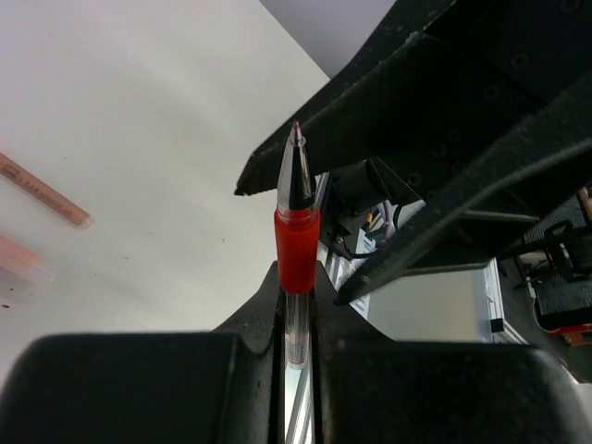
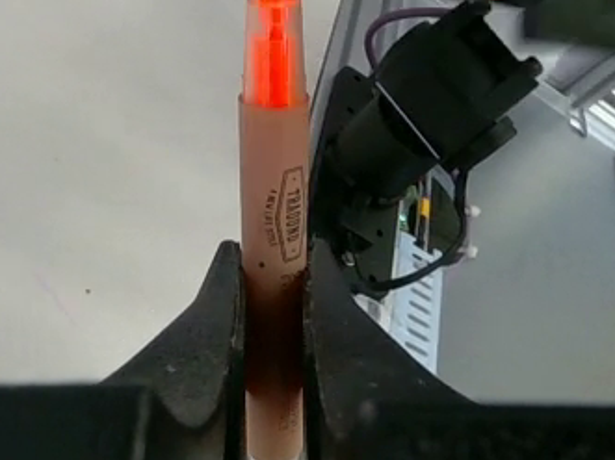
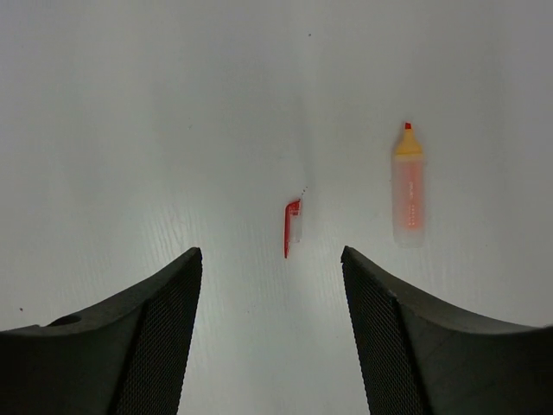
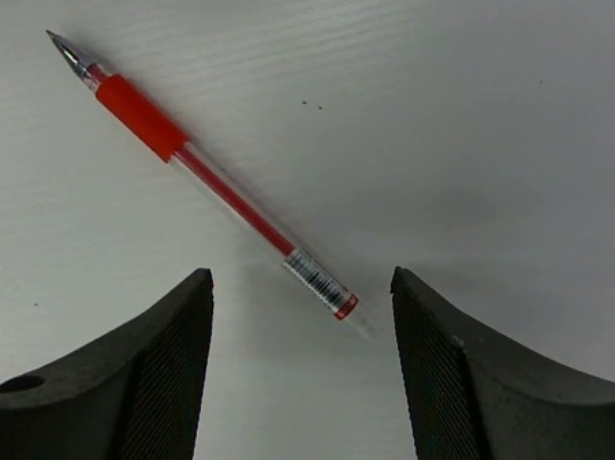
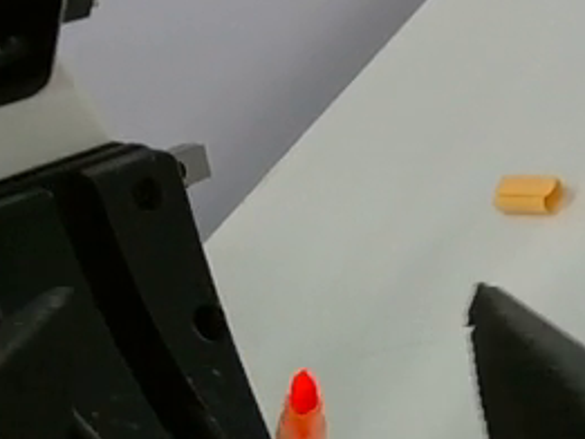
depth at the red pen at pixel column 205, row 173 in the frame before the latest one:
162 millimeters.
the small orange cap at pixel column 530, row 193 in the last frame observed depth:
534 millimeters.
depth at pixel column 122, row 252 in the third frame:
300 millimeters.
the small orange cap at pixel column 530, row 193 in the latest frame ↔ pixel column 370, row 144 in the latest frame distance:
197 millimeters.
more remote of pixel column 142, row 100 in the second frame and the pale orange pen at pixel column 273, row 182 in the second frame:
Pixel column 142, row 100 in the second frame.
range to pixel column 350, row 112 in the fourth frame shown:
157 millimeters.
